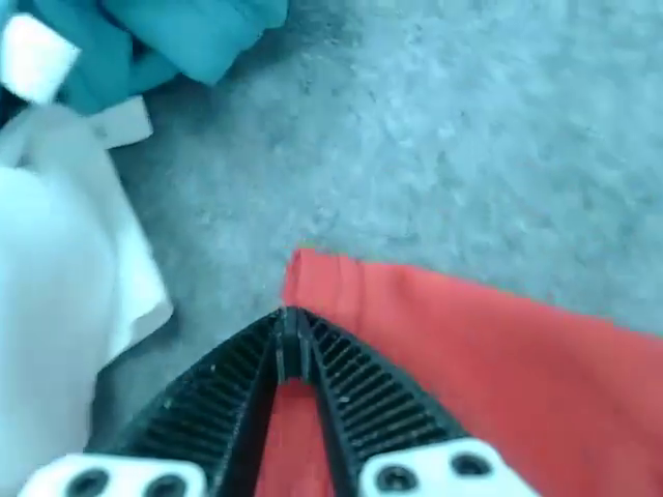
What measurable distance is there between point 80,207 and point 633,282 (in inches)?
6.51

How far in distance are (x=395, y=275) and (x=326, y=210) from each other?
30 mm

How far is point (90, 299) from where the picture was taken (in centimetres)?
12.0

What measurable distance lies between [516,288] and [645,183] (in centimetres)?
5.8

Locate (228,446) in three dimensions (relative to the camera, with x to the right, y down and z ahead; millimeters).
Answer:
(-16, 35, 81)

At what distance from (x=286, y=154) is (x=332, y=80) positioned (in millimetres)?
29

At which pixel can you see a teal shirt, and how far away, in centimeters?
(155, 31), 12.1 centimeters

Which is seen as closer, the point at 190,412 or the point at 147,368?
the point at 190,412

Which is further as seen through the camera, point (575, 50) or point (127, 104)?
point (575, 50)

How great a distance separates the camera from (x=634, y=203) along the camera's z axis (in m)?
0.154

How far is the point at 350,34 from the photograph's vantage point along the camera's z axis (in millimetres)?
157

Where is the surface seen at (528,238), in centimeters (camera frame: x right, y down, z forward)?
(6.6, -0.2, 15.1)

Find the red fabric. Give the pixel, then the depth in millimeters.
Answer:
[496, 372], 133 millimeters

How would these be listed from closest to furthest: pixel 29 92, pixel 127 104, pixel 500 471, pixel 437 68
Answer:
pixel 500 471, pixel 29 92, pixel 127 104, pixel 437 68

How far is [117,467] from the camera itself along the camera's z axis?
7.2 centimetres

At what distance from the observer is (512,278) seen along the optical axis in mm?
149

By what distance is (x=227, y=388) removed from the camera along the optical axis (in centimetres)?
9.6

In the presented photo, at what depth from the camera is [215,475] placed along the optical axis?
74mm

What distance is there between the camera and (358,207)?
5.87 inches
